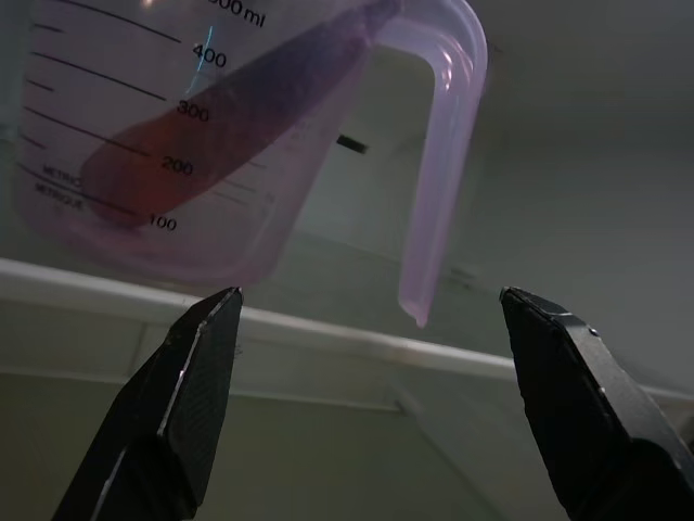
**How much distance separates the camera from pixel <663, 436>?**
2.4 inches.

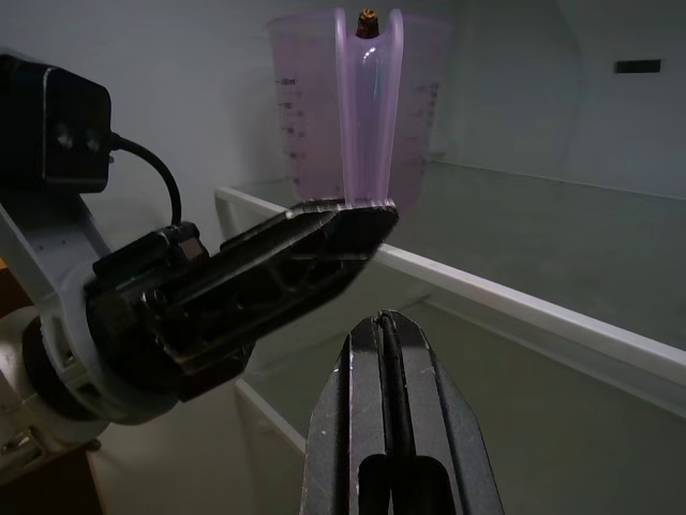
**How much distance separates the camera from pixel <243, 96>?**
14.1 inches.

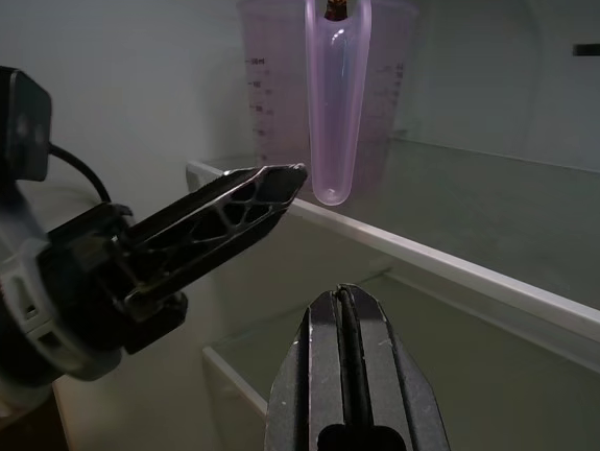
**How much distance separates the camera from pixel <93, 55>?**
11.9 inches.

